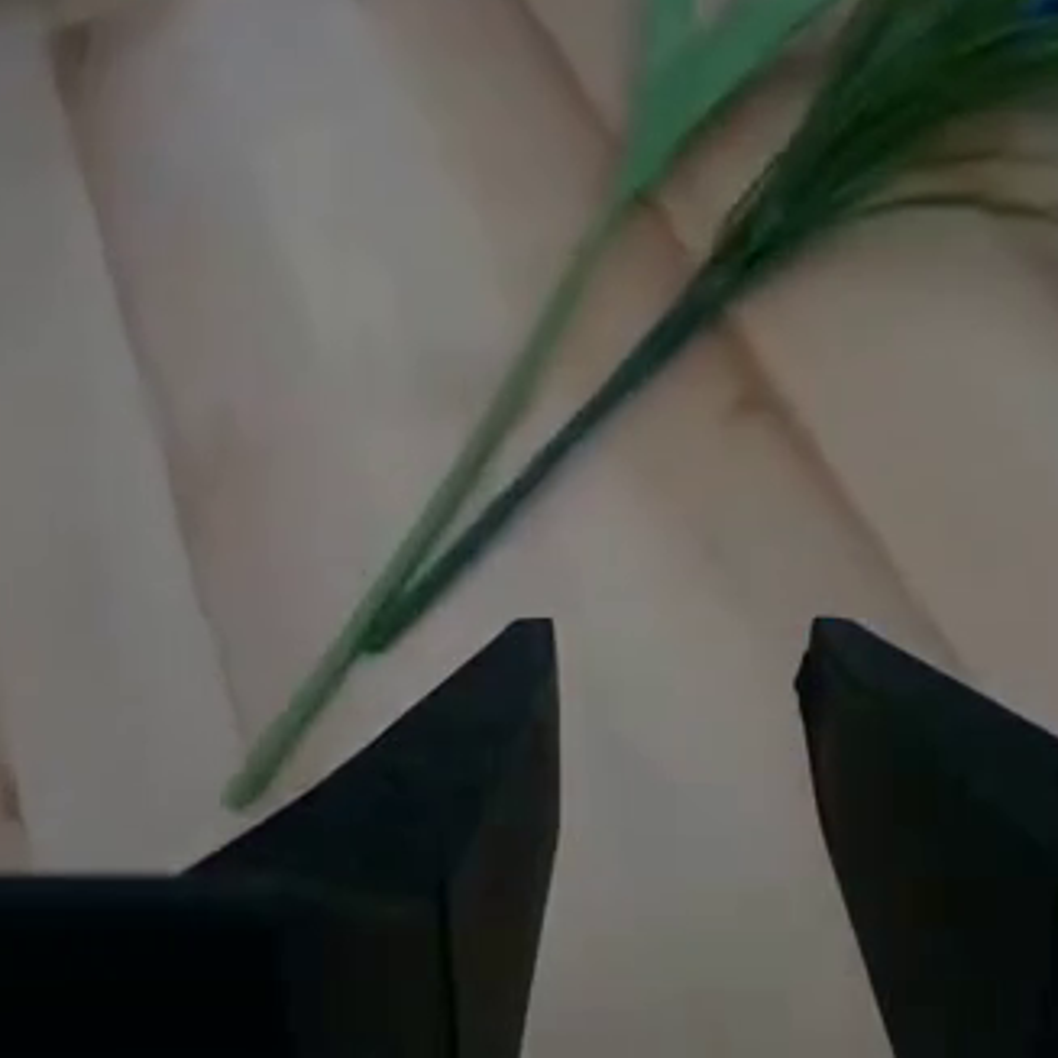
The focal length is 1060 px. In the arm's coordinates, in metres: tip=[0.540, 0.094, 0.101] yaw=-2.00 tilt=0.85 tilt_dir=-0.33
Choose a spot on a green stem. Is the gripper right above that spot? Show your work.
Green stem: pixel (292, 723)
Where the gripper would land: (710, 833)
Gap right in the picture ≈ -0.083 m
Gap up in the picture ≈ 0.023 m
Picture right, in the arm's axes = (cos(yaw), sin(yaw)) = (cos(-2.00), sin(-2.00)) = (-0.416, -0.909)
Picture up, in the arm's axes = (-sin(yaw), cos(yaw)) = (0.909, -0.416)
Move = gap right · picture right + gap up · picture up = -0.083 · (-0.416, -0.909) + 0.023 · (0.909, -0.416) = (0.055, 0.066) m
Target = tip + move = (0.540, 0.094) + (0.055, 0.066) = (0.595, 0.160) m
Distance to move = √(0.055² + 0.066²) = 0.086 m
Lined up (within 0.02 m)? 0.086 ≥ 0.02, so no
